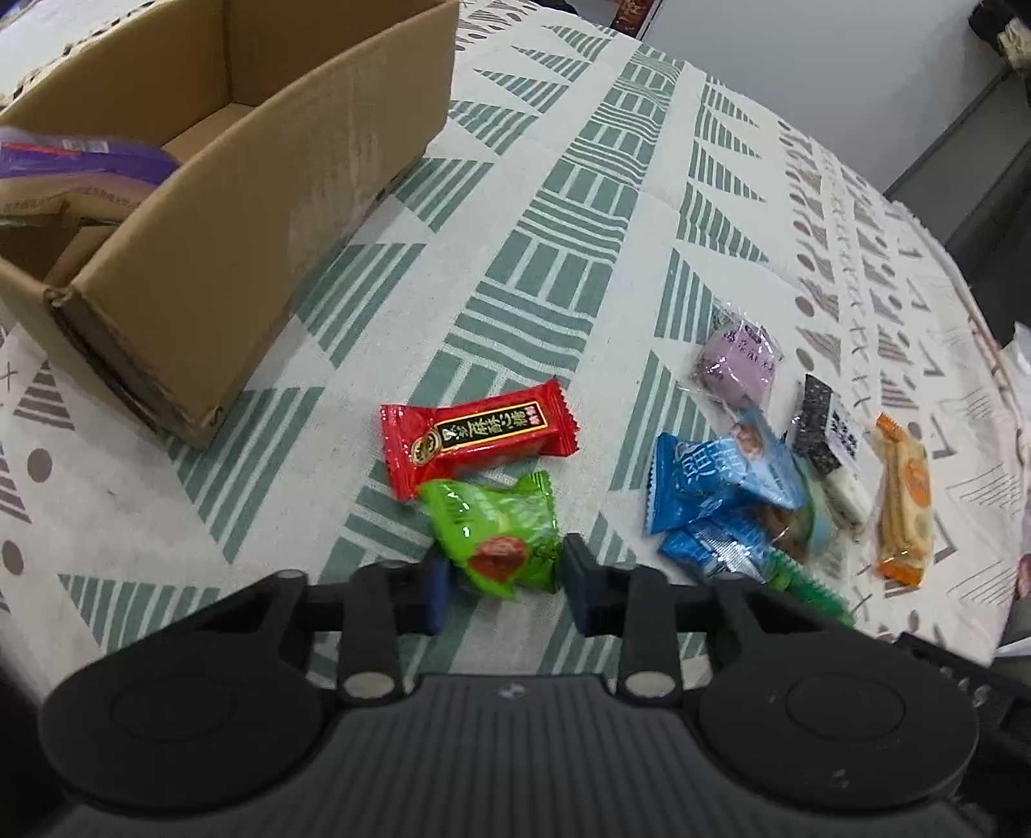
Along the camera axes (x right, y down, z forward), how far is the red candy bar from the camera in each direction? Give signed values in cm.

(-1.1, 0.4, 16.0)

